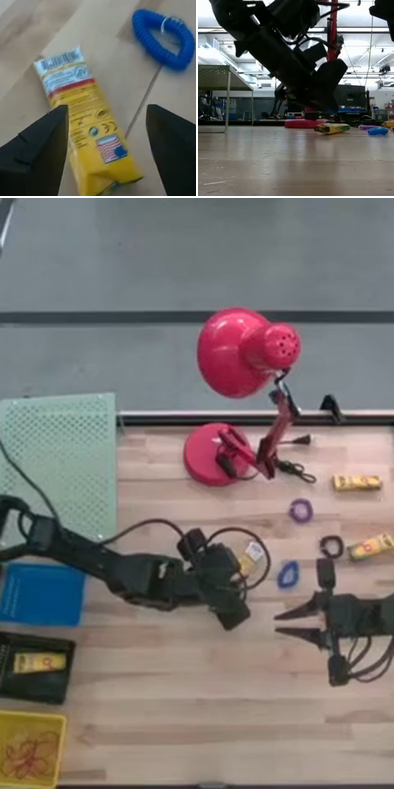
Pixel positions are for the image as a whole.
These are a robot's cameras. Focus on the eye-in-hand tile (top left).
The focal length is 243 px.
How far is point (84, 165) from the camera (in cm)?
12.4
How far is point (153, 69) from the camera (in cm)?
17.6
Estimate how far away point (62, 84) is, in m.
0.150
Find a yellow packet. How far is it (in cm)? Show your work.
Position in the image: (84, 124)
Opposite edges: (54, 55), (110, 187)
Size in the image = √((110 - 54)² + (187 - 55)²) = 143 px
Physical size ≈ 8.7 cm
Distance from the camera = focal length · physical size / size in the image = 243 · 8.7 / 143 = 14.8 cm
